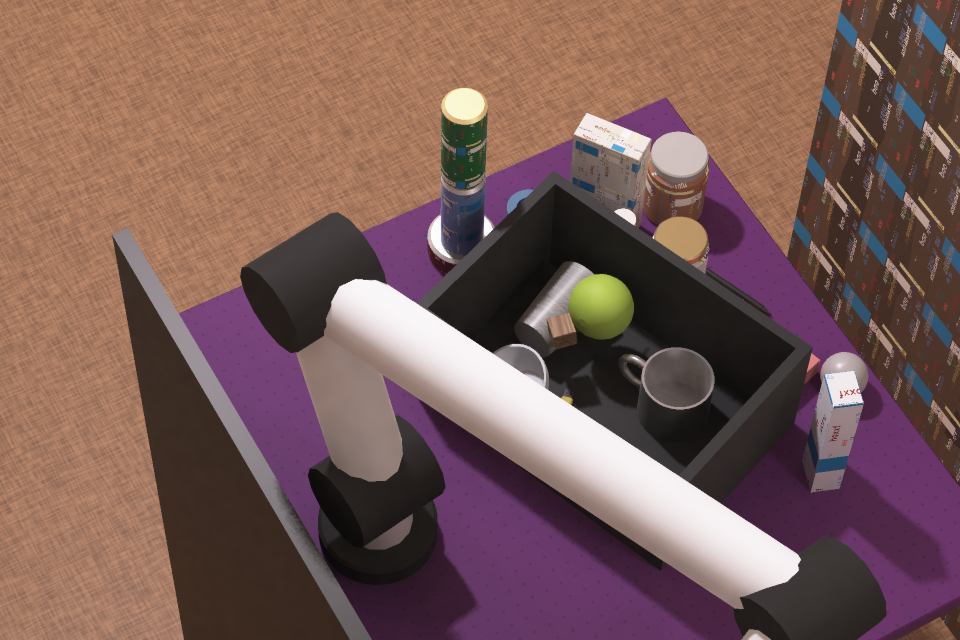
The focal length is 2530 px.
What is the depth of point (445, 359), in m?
2.58
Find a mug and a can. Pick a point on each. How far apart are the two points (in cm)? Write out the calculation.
Mug: at (672, 392), depth ≈ 303.5 cm
Can: at (463, 138), depth ≈ 290.3 cm
Difference in the image plane ≈ 38.6 cm
Depth difference = 303.5 − 290.3 = 13.2 cm
Straight-line distance = √(difference in the image plane² + depth difference²) = √(38.6² + 13.2²) = 40.8 cm
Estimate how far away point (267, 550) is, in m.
2.86
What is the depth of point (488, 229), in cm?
312.5
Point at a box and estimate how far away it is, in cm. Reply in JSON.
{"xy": [832, 431], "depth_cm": 285.5}
